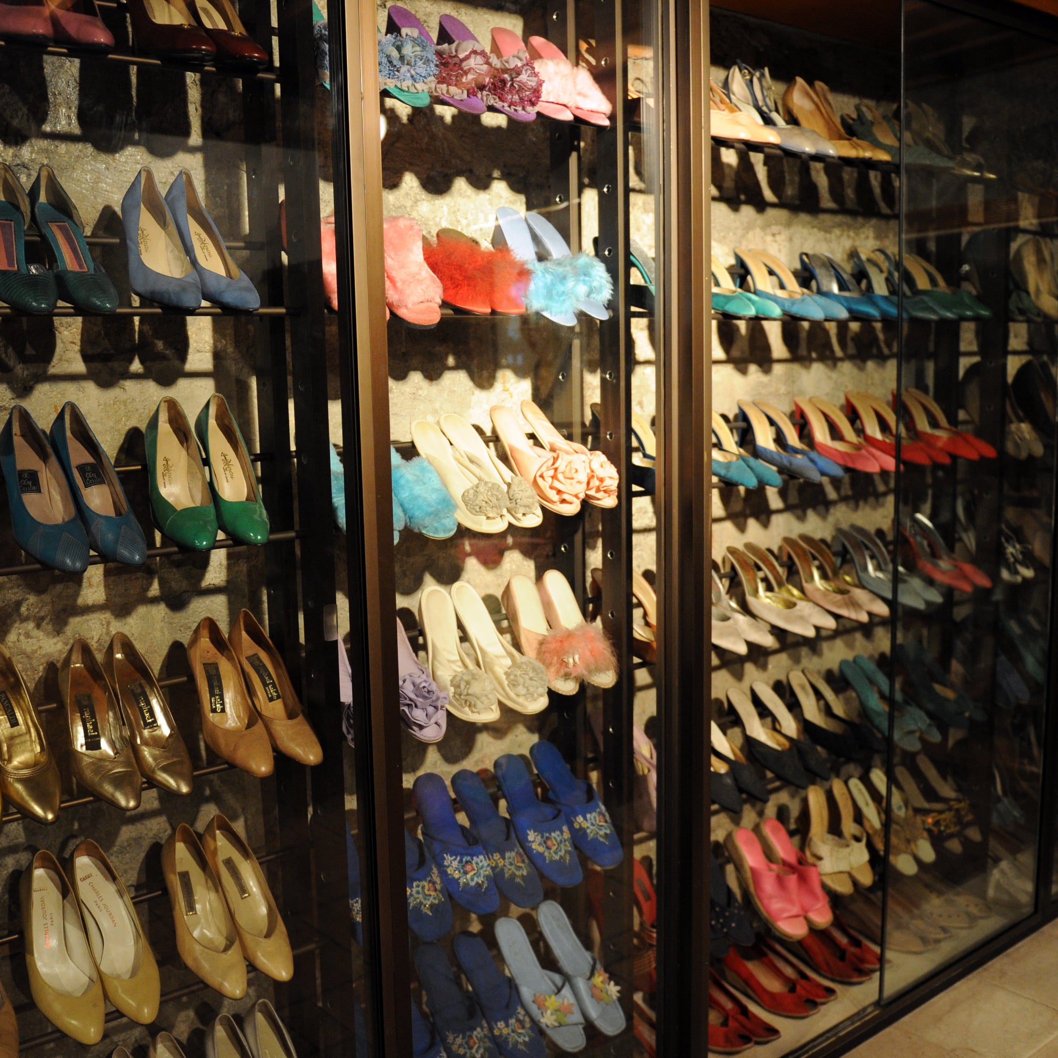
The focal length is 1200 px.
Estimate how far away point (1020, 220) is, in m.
2.27
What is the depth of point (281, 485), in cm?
148.3
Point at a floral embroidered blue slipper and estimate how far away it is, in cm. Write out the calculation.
Location: (453, 848)
Edge pixels: (419, 776), (485, 913)
Size in pixels = sqrt((485 - 419)^2 + (913 - 776)^2) = 152 px
Actual size ≈ 20.0 cm
Distance from the camera = focal length * actual size / size in pixels = 1200 * 20.0 / 152 = 157.9 cm
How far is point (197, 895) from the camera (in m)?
1.42
